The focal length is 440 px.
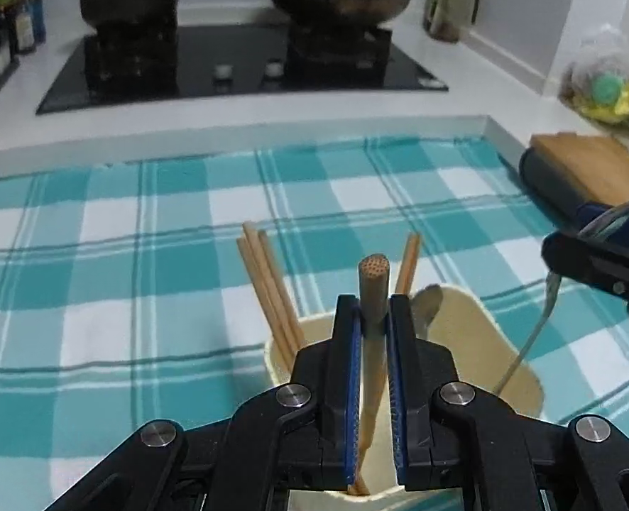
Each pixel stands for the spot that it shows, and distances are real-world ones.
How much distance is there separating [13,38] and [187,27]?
1.412 ft

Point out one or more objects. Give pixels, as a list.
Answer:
- chopstick [372, 295]

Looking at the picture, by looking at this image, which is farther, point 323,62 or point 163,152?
point 323,62

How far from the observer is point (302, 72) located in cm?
74.1

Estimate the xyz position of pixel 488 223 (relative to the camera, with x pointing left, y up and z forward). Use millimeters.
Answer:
(-238, 41, 569)

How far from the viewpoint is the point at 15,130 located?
21.40 inches

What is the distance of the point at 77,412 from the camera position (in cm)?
33.3

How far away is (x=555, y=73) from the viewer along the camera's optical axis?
0.78 metres

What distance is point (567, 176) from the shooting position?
552 millimetres

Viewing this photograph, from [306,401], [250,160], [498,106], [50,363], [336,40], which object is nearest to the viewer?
[306,401]

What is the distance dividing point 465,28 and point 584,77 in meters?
0.41

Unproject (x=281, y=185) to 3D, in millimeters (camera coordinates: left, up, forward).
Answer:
(45, 94, 590)

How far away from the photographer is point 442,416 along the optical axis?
7.4 centimetres

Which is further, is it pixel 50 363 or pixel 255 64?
pixel 255 64

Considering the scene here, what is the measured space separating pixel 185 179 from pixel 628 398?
61.2cm

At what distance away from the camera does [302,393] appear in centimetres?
8.2

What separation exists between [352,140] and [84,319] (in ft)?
1.54

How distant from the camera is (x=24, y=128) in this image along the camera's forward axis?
1.803 ft
